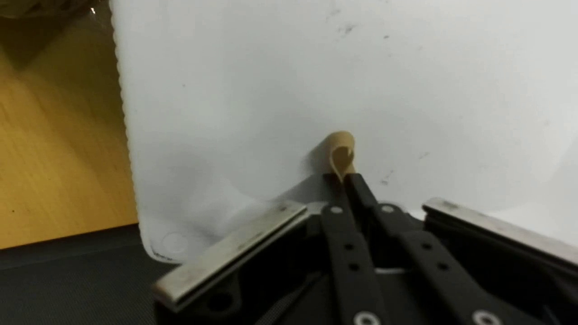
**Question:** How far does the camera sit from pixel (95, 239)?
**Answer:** 14.7 in.

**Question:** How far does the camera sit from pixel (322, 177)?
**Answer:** 6.9 in.

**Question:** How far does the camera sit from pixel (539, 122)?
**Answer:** 6.7 in.

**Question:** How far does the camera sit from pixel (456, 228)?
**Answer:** 4.7 in.

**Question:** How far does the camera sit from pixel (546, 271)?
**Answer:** 3.9 in.

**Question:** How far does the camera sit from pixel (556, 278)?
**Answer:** 3.8 in.

